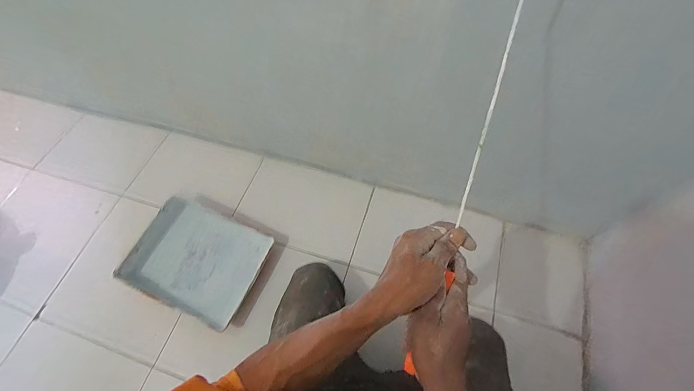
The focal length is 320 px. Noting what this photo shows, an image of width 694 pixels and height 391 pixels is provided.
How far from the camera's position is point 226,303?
33.39 inches

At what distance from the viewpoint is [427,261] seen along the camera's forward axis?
365 millimetres

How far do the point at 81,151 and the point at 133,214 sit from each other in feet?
1.356

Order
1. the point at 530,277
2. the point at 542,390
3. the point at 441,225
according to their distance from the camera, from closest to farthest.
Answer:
1. the point at 441,225
2. the point at 542,390
3. the point at 530,277

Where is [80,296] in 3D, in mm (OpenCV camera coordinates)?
(-812, 308, 976)

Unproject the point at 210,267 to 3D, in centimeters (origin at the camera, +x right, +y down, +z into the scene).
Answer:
(-39.2, 20.6, 92.0)

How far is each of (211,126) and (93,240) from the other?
524mm

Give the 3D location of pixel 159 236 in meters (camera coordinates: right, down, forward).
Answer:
(-0.561, 0.122, 0.960)

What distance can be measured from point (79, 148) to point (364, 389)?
137.7cm

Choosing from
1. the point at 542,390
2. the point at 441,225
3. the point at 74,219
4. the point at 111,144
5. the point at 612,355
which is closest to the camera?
the point at 441,225

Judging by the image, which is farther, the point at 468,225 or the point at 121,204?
the point at 121,204

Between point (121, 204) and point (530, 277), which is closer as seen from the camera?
point (530, 277)

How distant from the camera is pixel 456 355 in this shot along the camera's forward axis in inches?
13.88

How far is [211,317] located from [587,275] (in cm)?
99.8

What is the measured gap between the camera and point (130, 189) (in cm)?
110.2

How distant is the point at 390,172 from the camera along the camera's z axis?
1.026 meters

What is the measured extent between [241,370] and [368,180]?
749 millimetres

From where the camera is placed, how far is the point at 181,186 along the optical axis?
1177mm

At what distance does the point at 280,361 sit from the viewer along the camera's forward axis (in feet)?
1.261

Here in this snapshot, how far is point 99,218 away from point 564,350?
1.428 meters

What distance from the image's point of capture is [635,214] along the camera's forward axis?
72.1 centimetres

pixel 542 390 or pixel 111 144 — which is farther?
pixel 111 144

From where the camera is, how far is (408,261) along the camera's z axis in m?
0.366
